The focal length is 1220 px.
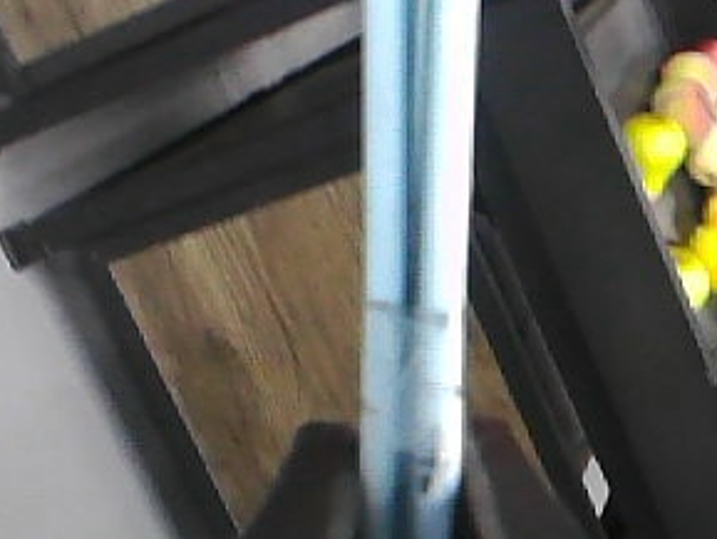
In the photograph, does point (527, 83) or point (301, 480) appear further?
point (527, 83)

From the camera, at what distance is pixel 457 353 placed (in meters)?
0.111

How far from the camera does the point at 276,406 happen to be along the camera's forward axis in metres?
1.350

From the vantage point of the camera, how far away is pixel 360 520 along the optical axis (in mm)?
100

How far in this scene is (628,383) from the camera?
1078 mm

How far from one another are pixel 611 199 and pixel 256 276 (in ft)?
1.438

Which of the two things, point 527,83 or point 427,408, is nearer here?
point 427,408

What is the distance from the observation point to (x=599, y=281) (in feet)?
3.416

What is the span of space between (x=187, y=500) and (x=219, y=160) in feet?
1.518

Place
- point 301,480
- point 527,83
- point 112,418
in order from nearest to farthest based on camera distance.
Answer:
point 301,480
point 527,83
point 112,418

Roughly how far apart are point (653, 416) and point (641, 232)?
0.582ft

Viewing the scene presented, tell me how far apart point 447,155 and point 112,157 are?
55.90 inches

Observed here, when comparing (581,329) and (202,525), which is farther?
(202,525)

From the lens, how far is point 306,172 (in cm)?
124.0

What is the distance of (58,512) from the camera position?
1411mm

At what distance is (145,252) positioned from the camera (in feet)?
4.489

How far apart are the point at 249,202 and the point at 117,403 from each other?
1.263 ft

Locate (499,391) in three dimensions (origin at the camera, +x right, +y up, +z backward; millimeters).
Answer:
(132, -113, -1146)

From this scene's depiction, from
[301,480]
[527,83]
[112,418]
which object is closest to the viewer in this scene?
[301,480]

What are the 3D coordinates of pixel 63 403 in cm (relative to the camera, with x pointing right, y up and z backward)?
(-34.3, -15.5, -145.8)

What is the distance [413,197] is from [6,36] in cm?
130.4

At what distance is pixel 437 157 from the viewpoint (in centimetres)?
10.4

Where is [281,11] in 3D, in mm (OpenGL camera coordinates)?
(-75, 251, -1181)
